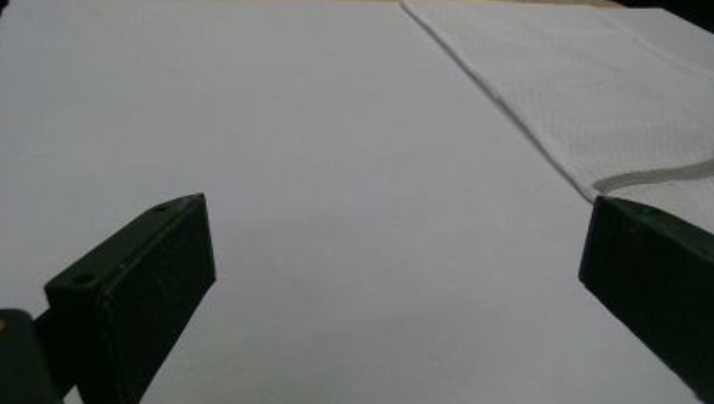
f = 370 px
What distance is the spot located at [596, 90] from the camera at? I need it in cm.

Its depth is about 34.1 centimeters.

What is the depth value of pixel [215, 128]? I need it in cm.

Depth: 24.2 centimeters.

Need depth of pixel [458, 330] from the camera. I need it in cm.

Roughly 16.8 centimeters from the viewpoint.

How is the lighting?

The lighting is rather dim and flat, with a slightly bluish-grey cast.

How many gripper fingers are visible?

Two gripper fingers are visible, one on each side.

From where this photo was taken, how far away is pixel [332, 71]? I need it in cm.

Roughly 30.5 centimeters from the viewpoint.

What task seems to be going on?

The open gripper may be about to handle the white fabric, though it isn't holding anything yet.

